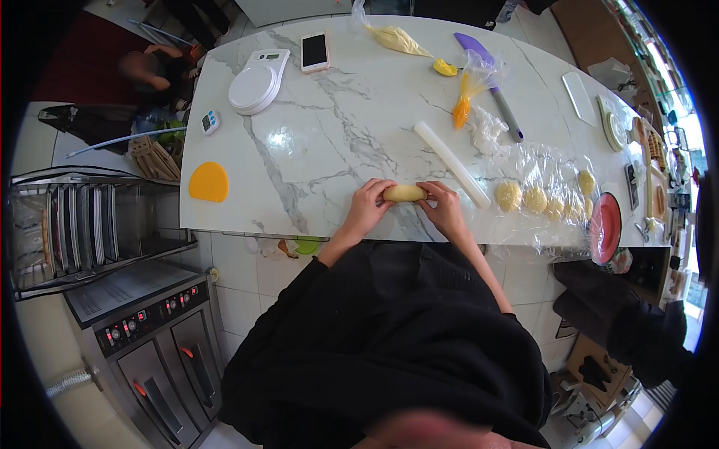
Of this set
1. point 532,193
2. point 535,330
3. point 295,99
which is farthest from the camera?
point 535,330

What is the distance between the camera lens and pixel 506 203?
0.407 metres

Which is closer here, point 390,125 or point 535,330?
point 390,125

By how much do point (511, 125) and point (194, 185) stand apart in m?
0.817

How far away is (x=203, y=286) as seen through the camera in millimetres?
1250

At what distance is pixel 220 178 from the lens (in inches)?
19.68

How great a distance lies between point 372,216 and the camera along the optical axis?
417mm

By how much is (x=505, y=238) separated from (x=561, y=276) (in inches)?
50.70

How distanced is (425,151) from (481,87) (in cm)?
21.8

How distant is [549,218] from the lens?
0.393m

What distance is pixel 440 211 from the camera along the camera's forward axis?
1.317 feet

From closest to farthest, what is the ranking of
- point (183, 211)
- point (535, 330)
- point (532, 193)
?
1. point (532, 193)
2. point (183, 211)
3. point (535, 330)

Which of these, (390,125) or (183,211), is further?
(183,211)

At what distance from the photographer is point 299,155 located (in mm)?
479

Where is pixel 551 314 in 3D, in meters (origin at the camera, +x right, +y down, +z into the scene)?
(1.467, 0.659, 1.226)

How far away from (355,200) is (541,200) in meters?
0.411

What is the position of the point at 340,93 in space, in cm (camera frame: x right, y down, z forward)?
(-4.3, -30.4, 45.3)

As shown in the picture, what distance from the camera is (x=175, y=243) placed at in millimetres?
1396

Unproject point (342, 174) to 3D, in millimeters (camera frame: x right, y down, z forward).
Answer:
(-37, -112, 471)

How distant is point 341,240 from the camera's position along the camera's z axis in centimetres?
42.1

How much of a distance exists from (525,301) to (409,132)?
4.980ft

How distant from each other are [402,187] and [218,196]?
0.445m
